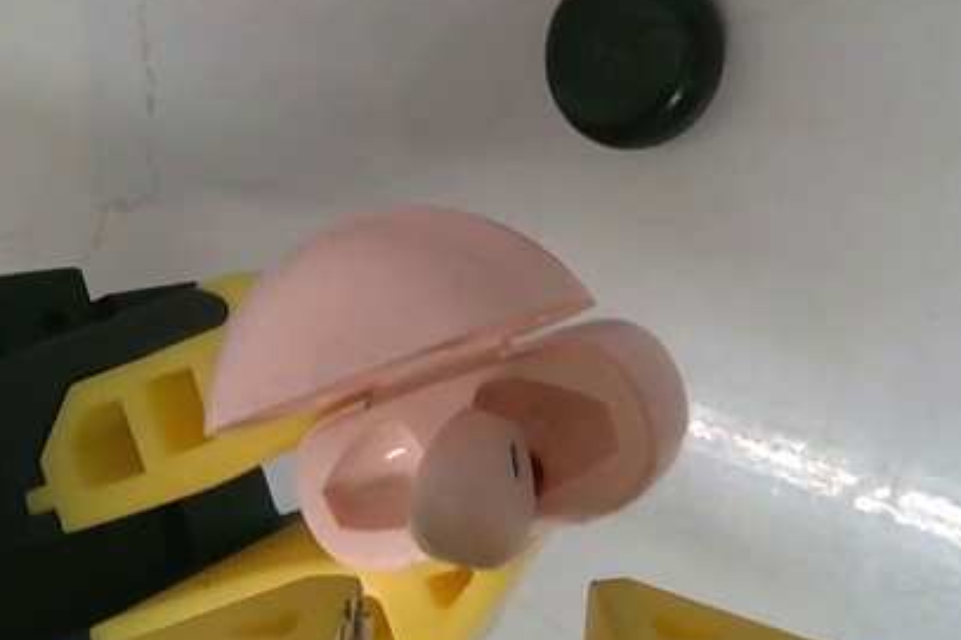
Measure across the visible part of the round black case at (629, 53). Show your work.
True size: about 4.7 cm
Edge pixels: (546, 53), (723, 53)
Size in pixels = 723 - 546 = 177 px
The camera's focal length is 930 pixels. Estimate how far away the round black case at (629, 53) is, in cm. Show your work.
Distance from the camera = focal length * true size / size in pixels = 930 * 4.7 / 177 = 24.7 cm
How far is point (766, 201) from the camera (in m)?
0.238
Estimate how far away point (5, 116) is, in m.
0.497
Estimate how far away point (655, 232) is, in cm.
25.9
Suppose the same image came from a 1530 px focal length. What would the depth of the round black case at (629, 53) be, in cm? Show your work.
Distance from the camera = focal length * true size / size in pixels = 1530 * 4.7 / 177 = 40.6 cm
